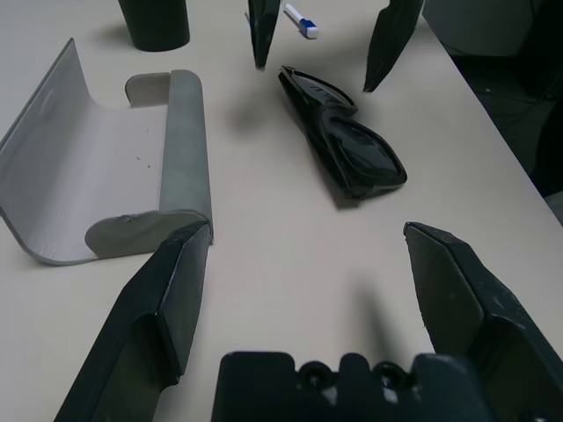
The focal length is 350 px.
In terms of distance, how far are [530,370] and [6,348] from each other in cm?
17.5

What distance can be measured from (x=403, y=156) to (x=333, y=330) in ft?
0.42

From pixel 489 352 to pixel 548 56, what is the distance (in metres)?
2.55

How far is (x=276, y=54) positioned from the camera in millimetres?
347

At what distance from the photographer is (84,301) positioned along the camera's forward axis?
15.1 cm

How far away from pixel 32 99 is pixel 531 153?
195.8 centimetres

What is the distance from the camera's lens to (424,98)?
0.902ft

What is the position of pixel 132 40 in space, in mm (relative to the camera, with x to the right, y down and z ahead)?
(-156, -179, 360)

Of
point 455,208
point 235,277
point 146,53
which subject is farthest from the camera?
point 146,53

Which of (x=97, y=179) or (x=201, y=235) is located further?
(x=97, y=179)

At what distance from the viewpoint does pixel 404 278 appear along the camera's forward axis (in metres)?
0.16

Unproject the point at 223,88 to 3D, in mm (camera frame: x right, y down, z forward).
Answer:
(-50, -104, 294)

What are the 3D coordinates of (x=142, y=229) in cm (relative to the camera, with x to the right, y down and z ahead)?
(-6.4, 0.8, 15.9)

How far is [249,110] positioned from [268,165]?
2.84 inches

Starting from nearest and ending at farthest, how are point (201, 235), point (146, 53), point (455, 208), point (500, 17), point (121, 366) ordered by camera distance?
point (121, 366), point (201, 235), point (455, 208), point (146, 53), point (500, 17)

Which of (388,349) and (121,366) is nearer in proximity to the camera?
(121,366)

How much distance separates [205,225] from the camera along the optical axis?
12.0 centimetres

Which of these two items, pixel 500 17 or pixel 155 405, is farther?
pixel 500 17

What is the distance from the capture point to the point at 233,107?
0.27 metres

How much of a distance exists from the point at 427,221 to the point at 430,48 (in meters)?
0.25

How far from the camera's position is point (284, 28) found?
1.322 feet

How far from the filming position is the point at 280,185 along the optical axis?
0.20m

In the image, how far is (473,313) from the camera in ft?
0.26
